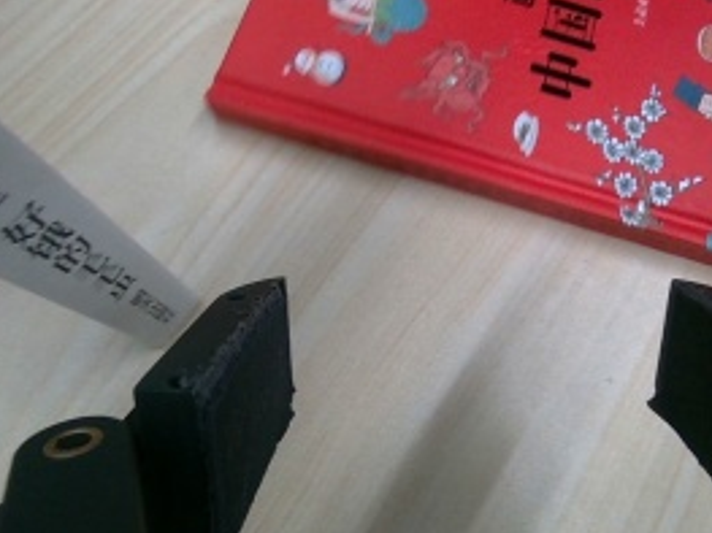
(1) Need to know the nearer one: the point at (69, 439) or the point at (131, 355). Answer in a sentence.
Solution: That would be the point at (69, 439).
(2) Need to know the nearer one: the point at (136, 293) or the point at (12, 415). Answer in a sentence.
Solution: That would be the point at (136, 293).
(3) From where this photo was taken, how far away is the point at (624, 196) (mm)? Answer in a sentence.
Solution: Its depth is about 154 mm.
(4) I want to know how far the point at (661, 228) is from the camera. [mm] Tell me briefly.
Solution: Maybe 151 mm.
